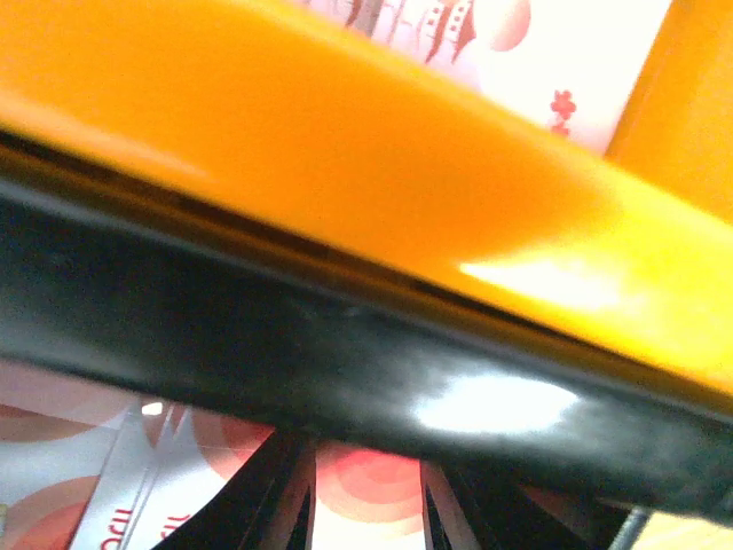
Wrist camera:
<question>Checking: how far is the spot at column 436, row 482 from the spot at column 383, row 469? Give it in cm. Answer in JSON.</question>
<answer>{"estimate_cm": 3.5}</answer>
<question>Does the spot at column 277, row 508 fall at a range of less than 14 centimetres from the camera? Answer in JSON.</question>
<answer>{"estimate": true}</answer>
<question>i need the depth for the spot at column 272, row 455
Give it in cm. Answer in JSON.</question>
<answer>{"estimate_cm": 7.3}</answer>
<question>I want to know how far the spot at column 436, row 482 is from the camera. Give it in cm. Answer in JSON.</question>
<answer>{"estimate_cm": 8.4}</answer>
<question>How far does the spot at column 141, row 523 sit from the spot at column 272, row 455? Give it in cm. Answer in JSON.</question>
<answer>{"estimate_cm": 6.0}</answer>
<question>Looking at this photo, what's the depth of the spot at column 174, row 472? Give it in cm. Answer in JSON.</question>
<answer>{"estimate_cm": 10.7}</answer>
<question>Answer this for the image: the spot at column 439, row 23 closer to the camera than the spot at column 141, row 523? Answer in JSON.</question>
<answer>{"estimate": true}</answer>
